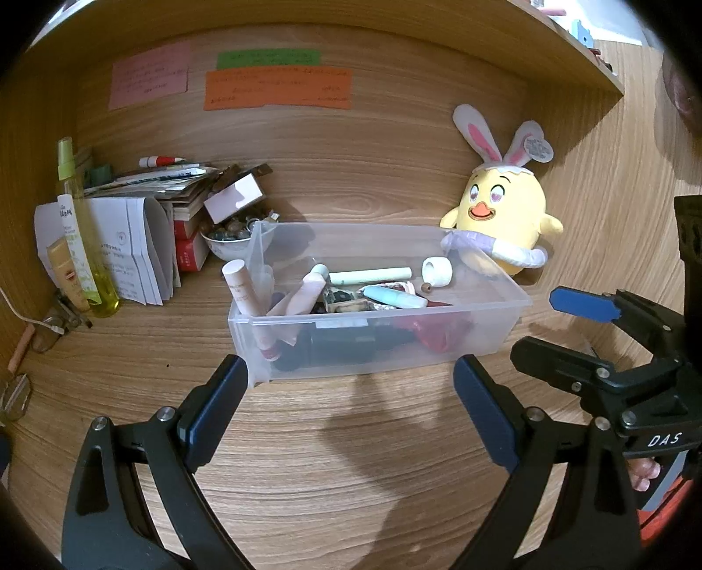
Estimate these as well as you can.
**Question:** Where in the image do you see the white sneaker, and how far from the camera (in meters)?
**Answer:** I can't tell, because I don't see any white sneaker.

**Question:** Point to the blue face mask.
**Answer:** I don't see any blue face mask in this image.

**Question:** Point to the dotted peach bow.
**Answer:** I don't see any dotted peach bow in this image.

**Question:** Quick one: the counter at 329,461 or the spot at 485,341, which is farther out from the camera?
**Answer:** the spot at 485,341

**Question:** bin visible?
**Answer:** yes

